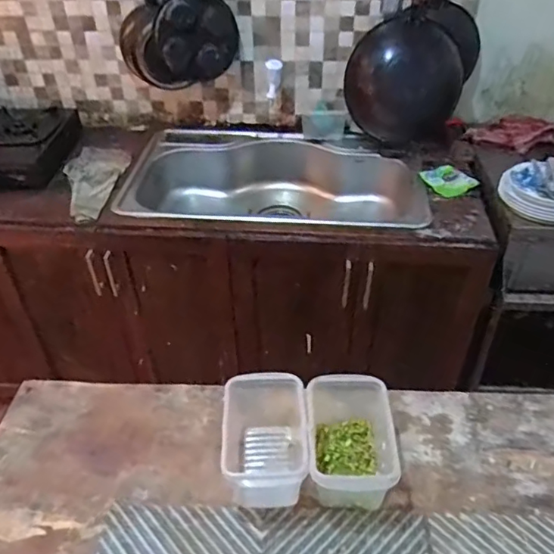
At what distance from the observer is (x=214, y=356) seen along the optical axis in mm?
1647

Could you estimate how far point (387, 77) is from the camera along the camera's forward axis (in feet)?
4.957

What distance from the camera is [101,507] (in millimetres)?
704

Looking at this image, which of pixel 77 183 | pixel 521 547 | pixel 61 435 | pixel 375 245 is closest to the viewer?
pixel 521 547

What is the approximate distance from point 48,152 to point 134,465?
1137 mm

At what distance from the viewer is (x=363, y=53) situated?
4.887 feet

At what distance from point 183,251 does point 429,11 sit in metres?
0.974

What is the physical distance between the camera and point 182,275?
1.506 metres

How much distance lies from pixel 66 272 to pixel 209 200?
50.3cm

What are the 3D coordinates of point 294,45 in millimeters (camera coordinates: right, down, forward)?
(54, -705, 1640)

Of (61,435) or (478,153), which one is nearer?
(61,435)

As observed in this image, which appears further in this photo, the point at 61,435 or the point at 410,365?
the point at 410,365

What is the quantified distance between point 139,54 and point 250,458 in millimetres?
1304

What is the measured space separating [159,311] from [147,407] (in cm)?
78.8

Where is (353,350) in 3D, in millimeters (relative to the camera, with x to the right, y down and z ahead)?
(218, 207, 1528)

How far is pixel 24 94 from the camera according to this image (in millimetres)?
1793

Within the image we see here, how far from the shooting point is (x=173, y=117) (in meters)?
1.807

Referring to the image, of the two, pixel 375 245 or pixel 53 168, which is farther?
pixel 53 168

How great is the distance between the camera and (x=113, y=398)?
84.2cm

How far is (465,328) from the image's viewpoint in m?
1.459

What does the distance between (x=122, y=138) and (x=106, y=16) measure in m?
0.363

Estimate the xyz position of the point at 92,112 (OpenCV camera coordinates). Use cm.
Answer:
(-63.4, -56.7, 185.2)

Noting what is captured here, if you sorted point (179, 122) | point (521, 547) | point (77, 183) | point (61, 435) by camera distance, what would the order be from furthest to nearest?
1. point (179, 122)
2. point (77, 183)
3. point (61, 435)
4. point (521, 547)
